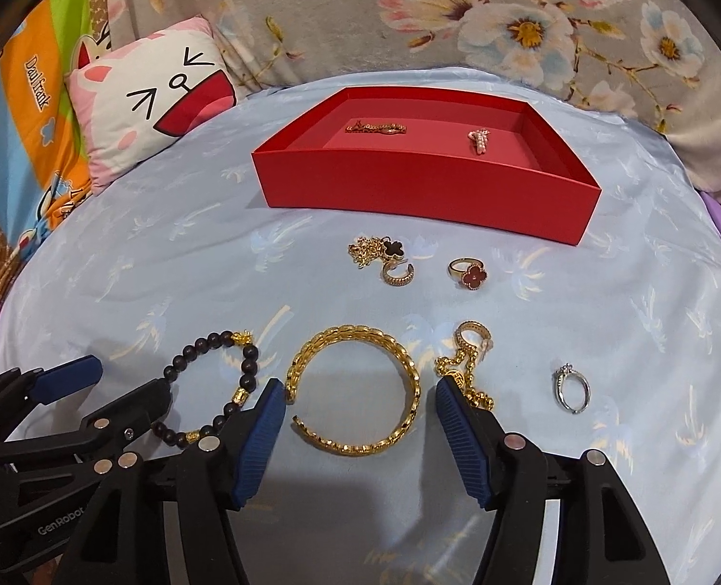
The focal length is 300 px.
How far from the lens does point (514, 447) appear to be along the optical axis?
0.221 feet

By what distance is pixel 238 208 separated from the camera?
232mm

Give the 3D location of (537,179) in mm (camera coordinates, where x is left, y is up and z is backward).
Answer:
(-110, 72, -153)

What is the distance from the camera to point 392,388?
4.89 inches

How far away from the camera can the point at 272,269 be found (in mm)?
179

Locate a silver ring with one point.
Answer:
[572,388]

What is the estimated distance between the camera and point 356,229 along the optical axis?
197mm

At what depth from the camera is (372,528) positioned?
86 mm

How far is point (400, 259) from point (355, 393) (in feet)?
0.280

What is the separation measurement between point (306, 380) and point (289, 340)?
0.025 m

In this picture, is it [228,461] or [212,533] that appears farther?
[228,461]

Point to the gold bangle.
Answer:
(354,388)

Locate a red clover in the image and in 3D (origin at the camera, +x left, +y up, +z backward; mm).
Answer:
(469, 274), at (-60, 10, -155)

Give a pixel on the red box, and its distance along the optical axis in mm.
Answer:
(426, 193), 186 mm

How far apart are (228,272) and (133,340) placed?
81 millimetres

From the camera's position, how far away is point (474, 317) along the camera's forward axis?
0.474 feet

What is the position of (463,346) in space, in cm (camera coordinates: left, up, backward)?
(-4.9, -2.5, -13.3)

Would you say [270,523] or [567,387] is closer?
[270,523]

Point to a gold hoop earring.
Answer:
(397, 274)

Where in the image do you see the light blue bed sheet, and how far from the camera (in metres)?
(166, 256), 0.202 metres

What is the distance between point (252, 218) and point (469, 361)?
0.185 metres

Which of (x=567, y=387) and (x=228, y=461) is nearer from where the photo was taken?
(x=228, y=461)

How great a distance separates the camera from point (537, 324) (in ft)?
0.451
